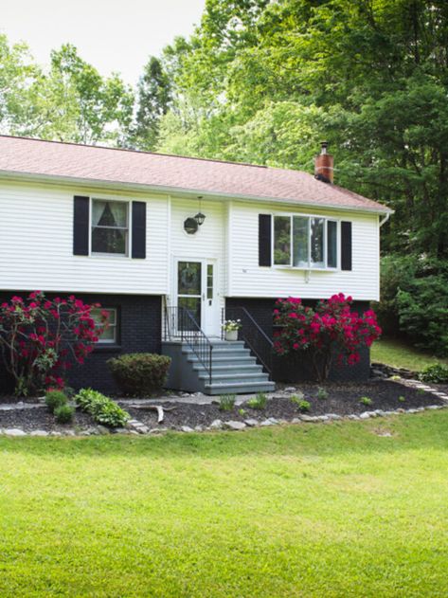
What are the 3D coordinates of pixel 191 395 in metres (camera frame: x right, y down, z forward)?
(-0.64, 1.91, 12.75)

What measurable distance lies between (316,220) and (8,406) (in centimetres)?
876

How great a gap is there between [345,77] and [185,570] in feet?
75.6

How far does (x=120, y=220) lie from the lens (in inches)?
557

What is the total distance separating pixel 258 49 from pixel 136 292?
610 inches

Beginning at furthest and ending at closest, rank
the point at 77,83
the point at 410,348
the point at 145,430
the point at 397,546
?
1. the point at 77,83
2. the point at 410,348
3. the point at 145,430
4. the point at 397,546

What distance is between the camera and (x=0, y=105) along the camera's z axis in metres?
35.7

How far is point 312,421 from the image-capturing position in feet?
35.9

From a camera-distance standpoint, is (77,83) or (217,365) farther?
(77,83)

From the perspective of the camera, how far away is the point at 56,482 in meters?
6.73

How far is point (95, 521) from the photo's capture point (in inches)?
222

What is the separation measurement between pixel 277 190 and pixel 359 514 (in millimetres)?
10958

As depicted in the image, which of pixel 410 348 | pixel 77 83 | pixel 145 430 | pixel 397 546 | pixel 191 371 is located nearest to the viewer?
pixel 397 546

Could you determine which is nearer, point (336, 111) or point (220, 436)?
point (220, 436)

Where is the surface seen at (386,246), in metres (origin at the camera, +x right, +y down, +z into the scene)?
(6.28, -2.01, 24.80)

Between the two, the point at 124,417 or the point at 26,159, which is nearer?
the point at 124,417

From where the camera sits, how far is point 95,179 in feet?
44.2

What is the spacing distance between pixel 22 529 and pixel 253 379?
850cm

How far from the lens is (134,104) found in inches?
1633

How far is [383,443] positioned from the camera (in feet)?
32.5

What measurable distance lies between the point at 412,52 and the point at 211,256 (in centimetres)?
1401

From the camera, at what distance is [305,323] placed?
14.4m

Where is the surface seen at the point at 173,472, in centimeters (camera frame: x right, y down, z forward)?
(-59, 202, 752)
